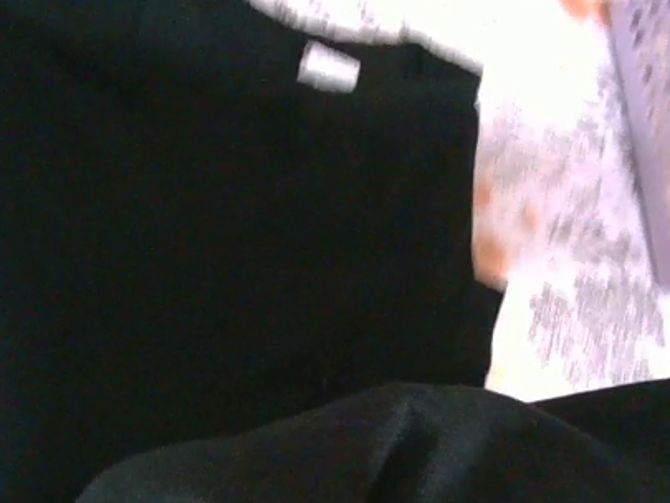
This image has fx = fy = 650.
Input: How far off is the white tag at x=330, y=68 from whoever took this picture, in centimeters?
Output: 34.8 centimeters.
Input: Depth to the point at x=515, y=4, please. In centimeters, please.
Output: 45.9 centimeters.
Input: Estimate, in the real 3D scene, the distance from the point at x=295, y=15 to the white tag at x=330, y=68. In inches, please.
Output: 1.3 inches.
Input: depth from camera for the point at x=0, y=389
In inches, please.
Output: 8.7 inches.
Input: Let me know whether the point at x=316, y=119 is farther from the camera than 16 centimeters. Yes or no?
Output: Yes.
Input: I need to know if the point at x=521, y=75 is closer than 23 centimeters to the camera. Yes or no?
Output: No.
